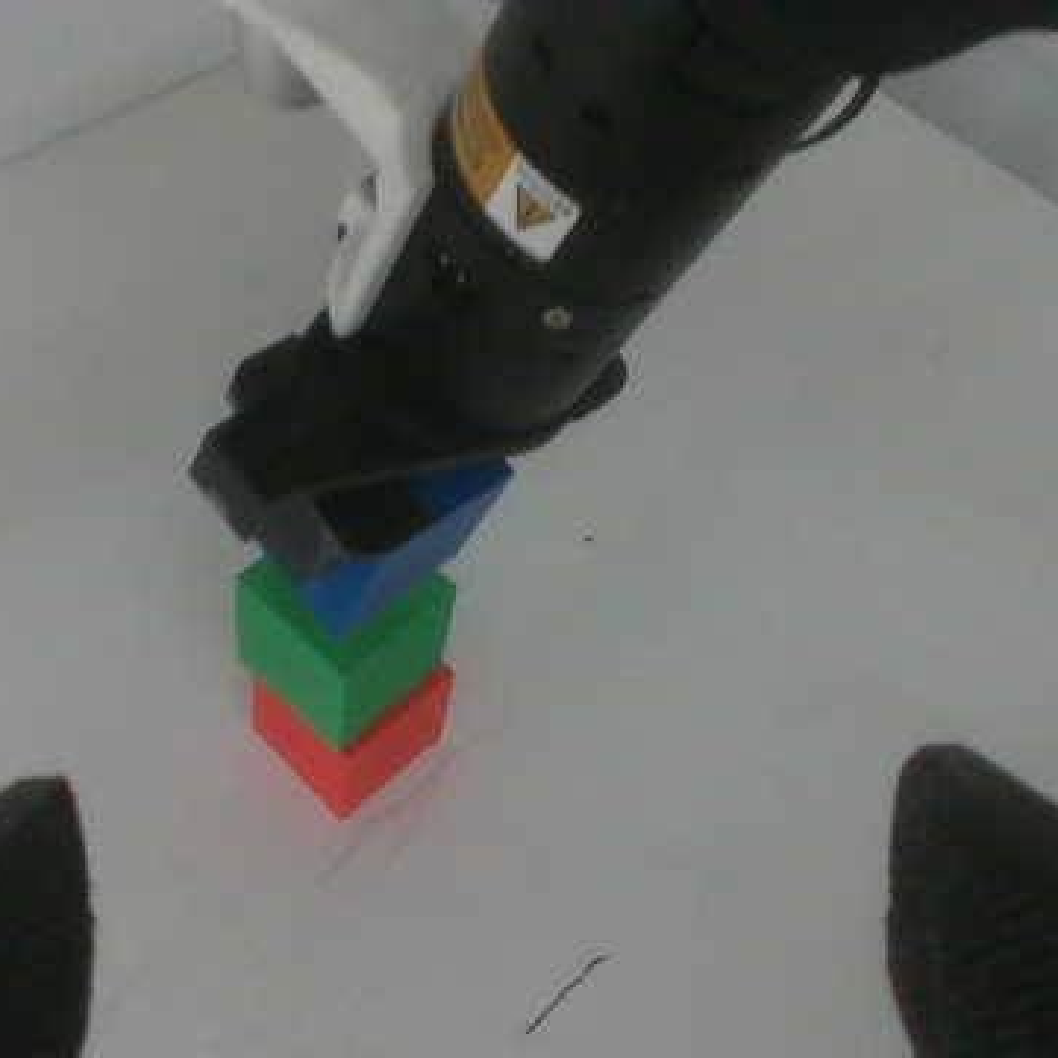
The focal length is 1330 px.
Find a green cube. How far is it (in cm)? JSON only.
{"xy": [342, 677], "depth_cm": 40.3}
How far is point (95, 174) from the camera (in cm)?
69.3
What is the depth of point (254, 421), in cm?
30.4
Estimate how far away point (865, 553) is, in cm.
58.6
